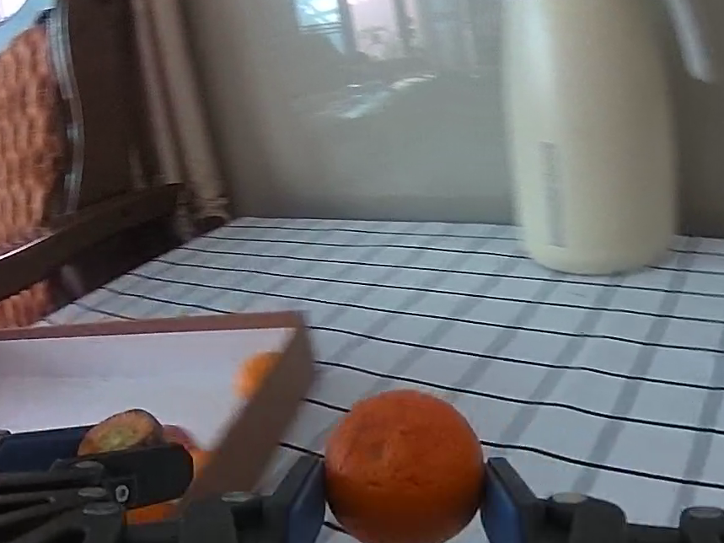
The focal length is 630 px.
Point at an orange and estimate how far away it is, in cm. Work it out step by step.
Position in the image: (402, 459)
Opposite edges: (326, 471), (483, 471)
Apparent span = 483 - 326 = 157 px
Physical span: about 3.5 cm
Depth = focal length * physical span / apparent span = 630 * 3.5 / 157 = 14.0 cm
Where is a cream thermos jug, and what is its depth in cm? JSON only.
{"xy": [585, 67], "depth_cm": 40.6}
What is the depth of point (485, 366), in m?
0.380
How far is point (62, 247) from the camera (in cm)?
65.7
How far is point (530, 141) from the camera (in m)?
0.452
